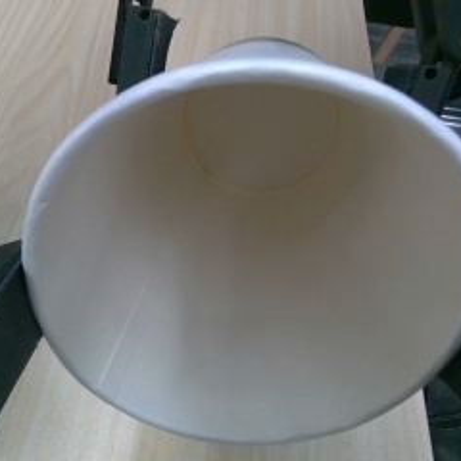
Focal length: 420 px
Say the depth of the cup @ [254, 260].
It's 0.126 meters away.

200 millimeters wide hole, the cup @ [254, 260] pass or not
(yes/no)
yes

